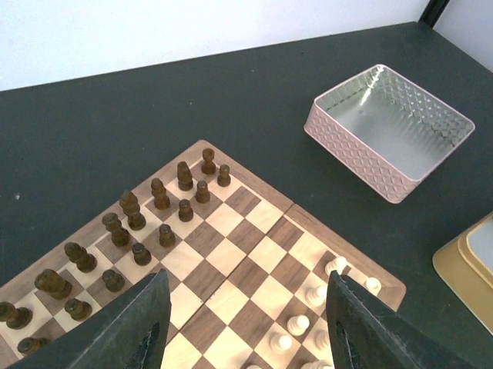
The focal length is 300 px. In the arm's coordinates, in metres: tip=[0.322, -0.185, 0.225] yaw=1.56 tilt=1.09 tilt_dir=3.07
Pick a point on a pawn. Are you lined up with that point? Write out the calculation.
Pawn: at (79, 309)
Spot straight below the gripper: (225, 363)
Error right in the picture ≈ -0.121 m
Error up in the picture ≈ 0.034 m
Picture right, in the arm's axes = (cos(yaw), sin(yaw)) = (cos(1.56), sin(1.56)) = (0.011, 1.000)
Picture up, in the arm's axes = (-sin(yaw), cos(yaw)) = (-1.000, 0.011)
Move = error right × picture right + error up × picture up = -0.121 × (0.011, 1.000) + 0.034 × (-1.000, 0.011) = (-0.035, -0.121) m
New position = tip + move = (0.322, -0.185) + (-0.035, -0.121) = (0.287, -0.306) m
Distance to move = √((-0.035)² + (-0.121)²) = 0.126 m
Lined up (within 0.02 m)? 0.126 ≥ 0.02, so no
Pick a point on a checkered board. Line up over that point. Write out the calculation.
Checkered board: at (242, 264)
Spot straight below the gripper: (225, 363)
Error right in the picture ≈ 0.012 m
Error up in the picture ≈ 0.085 m
Picture right, in the arm's axes = (cos(yaw), sin(yaw)) = (cos(1.56), sin(1.56)) = (0.011, 1.000)
Picture up, in the arm's axes = (-sin(yaw), cos(yaw)) = (-1.000, 0.011)
Move = error right × picture right + error up × picture up = 0.012 × (0.011, 1.000) + 0.085 × (-1.000, 0.011) = (-0.085, 0.013) m
New position = tip + move = (0.322, -0.185) + (-0.085, 0.013) = (0.237, -0.172) m
Distance to move = √((-0.085)² + 0.013²) = 0.086 m
Lined up before moving (within 0.02 m)? 0.086 ≥ 0.02, so no
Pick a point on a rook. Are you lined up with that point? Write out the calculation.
Rook: at (48, 282)
Spot straight below the gripper: (225, 363)
Error right in the picture ≈ -0.145 m
Error up in the picture ≈ 0.049 m
Picture right, in the arm's axes = (cos(yaw), sin(yaw)) = (cos(1.56), sin(1.56)) = (0.011, 1.000)
Picture up, in the arm's axes = (-sin(yaw), cos(yaw)) = (-1.000, 0.011)
Move = error right × picture right + error up × picture up = -0.145 × (0.011, 1.000) + 0.049 × (-1.000, 0.011) = (-0.051, -0.144) m
New position = tip + move = (0.322, -0.185) + (-0.051, -0.144) = (0.271, -0.329) m
Distance to move = √((-0.051)² + (-0.144)²) = 0.153 m
Lined up (within 0.02 m)? 0.153 ≥ 0.02, so no
